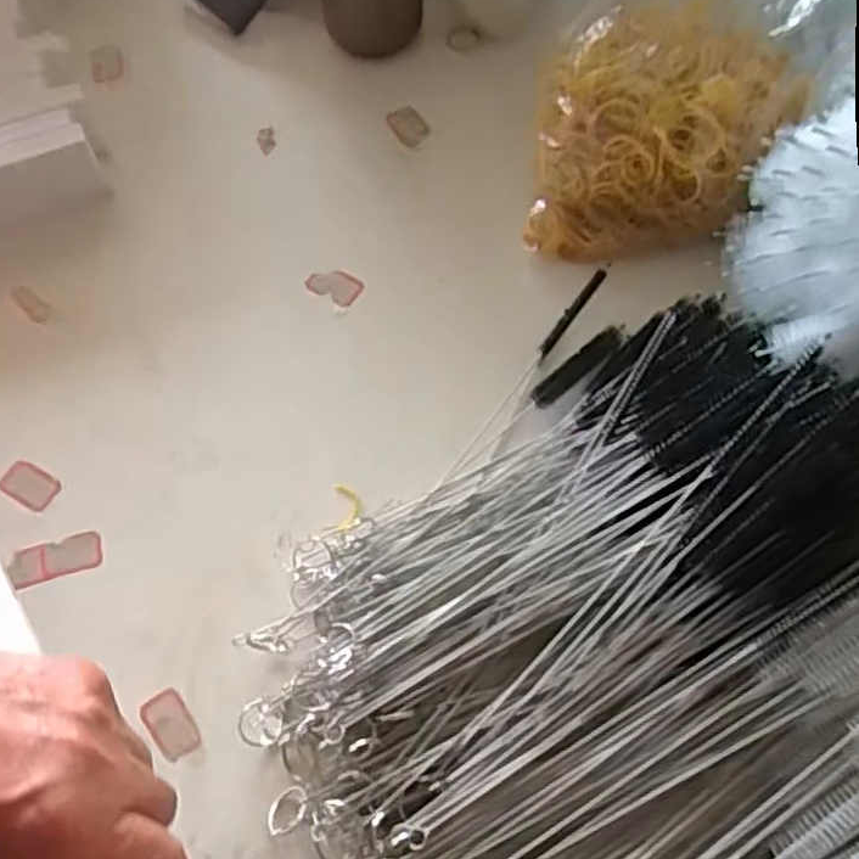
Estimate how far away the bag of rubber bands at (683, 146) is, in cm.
54.9
